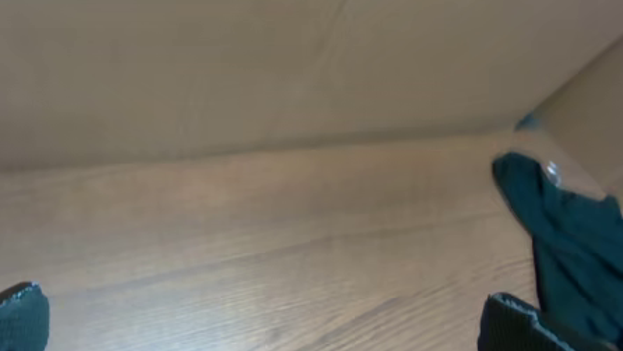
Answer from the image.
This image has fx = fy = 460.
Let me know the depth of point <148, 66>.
approximately 44.8 cm
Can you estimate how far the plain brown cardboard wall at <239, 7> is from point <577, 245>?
approximately 66.3 cm
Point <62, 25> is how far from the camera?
approximately 36.9 cm
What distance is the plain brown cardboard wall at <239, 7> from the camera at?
approximately 43.4 cm
